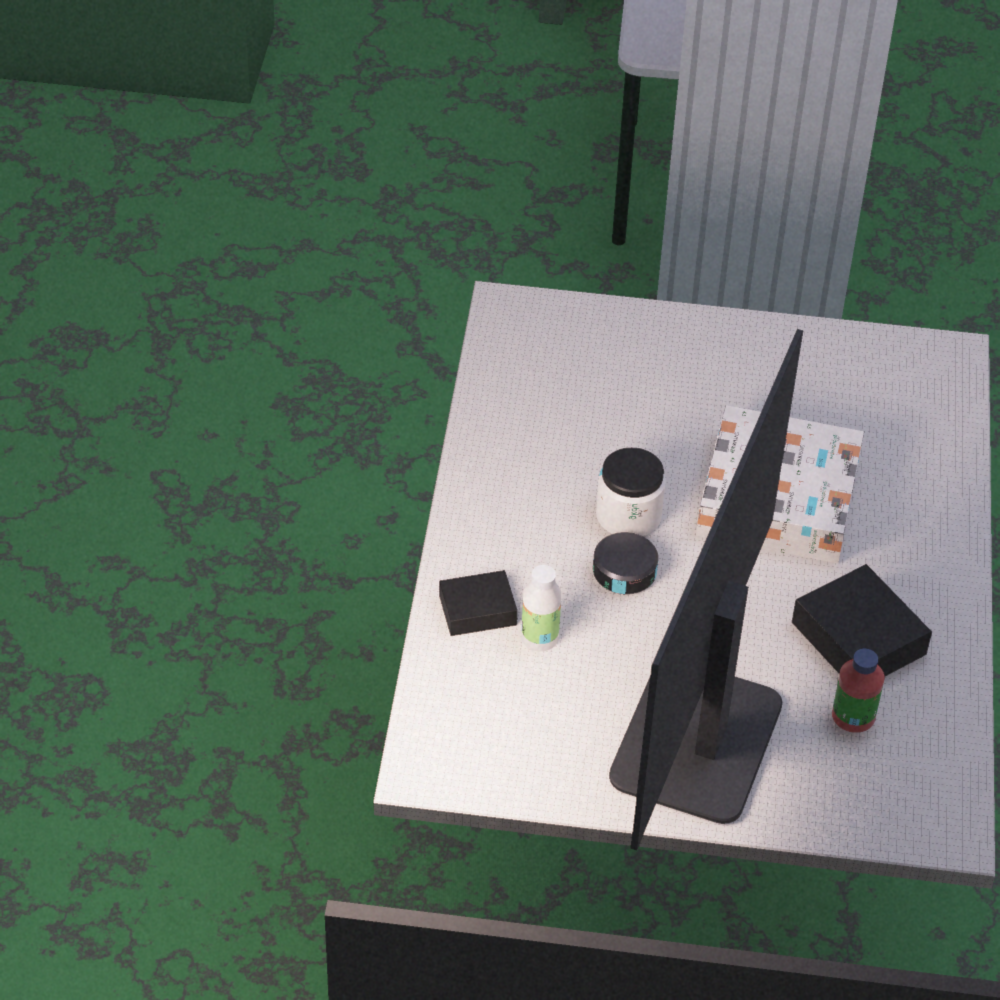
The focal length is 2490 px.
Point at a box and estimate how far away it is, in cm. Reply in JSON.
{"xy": [477, 603], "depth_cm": 319.4}
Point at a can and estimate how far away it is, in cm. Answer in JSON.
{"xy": [625, 563], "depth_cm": 324.2}
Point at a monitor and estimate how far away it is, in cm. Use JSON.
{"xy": [711, 652], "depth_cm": 291.9}
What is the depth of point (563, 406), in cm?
348.1
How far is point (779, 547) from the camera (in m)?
3.301
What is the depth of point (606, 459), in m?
3.285
